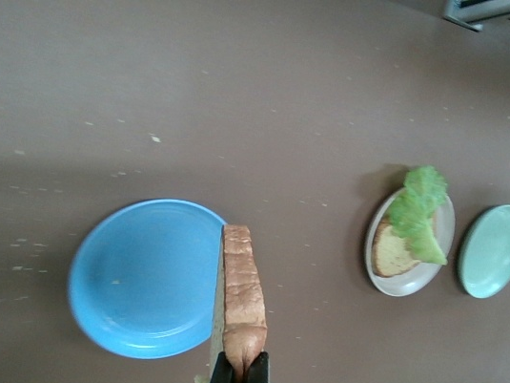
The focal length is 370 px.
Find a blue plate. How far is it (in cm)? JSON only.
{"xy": [144, 272], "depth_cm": 43.4}
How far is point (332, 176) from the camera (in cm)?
52.7
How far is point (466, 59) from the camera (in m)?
0.584
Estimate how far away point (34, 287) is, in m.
0.389
